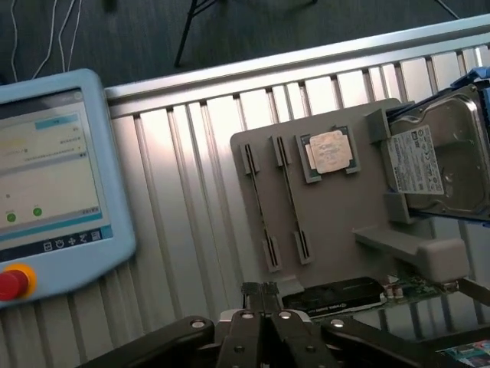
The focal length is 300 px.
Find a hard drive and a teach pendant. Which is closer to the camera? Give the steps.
Hard drive: pixel (433, 156), depth ≈ 25.9 cm
Teach pendant: pixel (53, 175), depth ≈ 31.7 cm
Compare the depths: 25.9 < 31.7
Closer to the camera: hard drive
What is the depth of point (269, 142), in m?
0.348
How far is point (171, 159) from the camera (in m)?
0.352
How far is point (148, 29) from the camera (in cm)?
118.7
